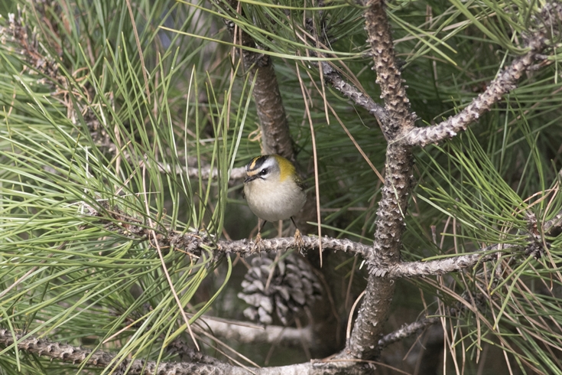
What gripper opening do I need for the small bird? Approximately 4.5 cm.
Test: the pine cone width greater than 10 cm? no
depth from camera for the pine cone Close to 65.1 cm.
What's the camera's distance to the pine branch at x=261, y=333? I'd say 70.4 cm.
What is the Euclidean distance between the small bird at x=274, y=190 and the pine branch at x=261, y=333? Around 14.9 cm, point to point.
